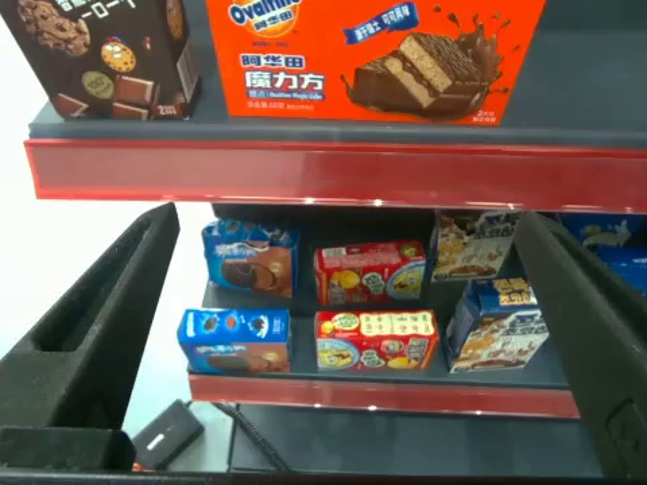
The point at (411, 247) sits 539 millimetres from the camera.
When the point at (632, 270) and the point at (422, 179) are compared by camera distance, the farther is the point at (632, 270).
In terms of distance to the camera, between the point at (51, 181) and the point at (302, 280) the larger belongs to the point at (302, 280).
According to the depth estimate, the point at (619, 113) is 257 millimetres from the camera.
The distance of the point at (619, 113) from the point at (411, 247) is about 299 millimetres.
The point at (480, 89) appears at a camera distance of 240 millimetres.
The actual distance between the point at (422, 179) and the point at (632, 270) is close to 415 millimetres.
